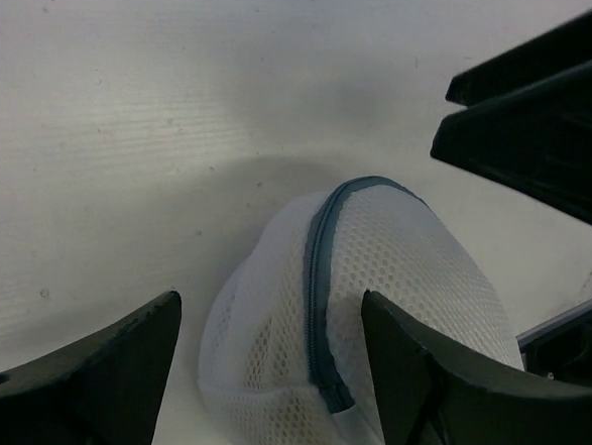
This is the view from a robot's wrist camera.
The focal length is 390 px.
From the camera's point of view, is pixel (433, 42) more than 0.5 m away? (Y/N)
N
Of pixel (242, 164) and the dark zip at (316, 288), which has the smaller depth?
dark zip at (316, 288)
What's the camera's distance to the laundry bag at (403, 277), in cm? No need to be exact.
17
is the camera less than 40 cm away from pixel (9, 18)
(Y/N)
Y
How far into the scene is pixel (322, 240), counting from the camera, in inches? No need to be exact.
7
